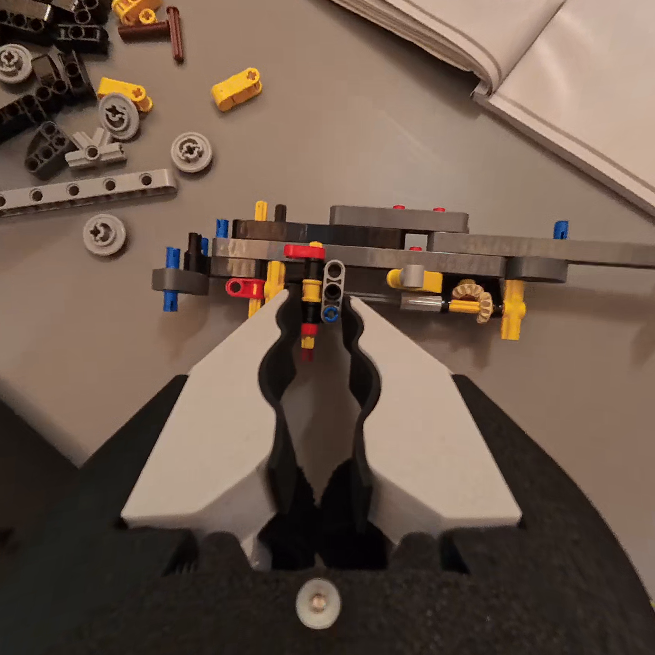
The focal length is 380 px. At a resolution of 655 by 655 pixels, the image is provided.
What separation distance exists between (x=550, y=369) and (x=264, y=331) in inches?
5.29

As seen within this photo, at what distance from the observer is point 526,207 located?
7.08 inches

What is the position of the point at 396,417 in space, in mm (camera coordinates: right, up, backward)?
(15, -20, -82)

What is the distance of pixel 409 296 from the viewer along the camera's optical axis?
0.151m

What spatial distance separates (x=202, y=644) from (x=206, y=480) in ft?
0.089

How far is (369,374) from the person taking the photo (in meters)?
0.098

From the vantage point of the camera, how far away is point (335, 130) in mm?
183

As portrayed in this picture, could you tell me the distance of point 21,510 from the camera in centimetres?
14.5

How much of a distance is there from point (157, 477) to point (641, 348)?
203mm

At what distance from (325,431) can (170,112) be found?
0.165 meters

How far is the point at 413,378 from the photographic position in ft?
0.306

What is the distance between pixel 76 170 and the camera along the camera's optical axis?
7.06 inches

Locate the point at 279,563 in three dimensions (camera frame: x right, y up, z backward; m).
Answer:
(-0.020, -0.101, -0.158)

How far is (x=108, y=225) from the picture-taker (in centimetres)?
17.1

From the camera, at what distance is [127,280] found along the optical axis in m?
0.174

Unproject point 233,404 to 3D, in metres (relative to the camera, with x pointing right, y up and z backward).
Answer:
(-0.021, -0.018, -0.085)
